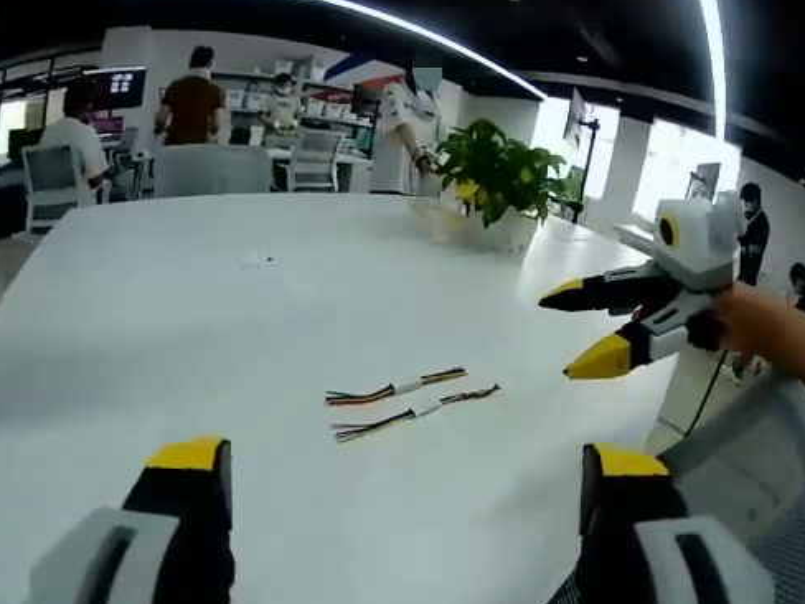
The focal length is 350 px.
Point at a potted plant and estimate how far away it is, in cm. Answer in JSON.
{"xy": [505, 172], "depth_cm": 79.1}
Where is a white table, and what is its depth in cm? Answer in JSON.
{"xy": [134, 355], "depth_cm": 27.8}
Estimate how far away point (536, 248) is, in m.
1.043
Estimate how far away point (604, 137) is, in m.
4.847
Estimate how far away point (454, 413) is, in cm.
31.9
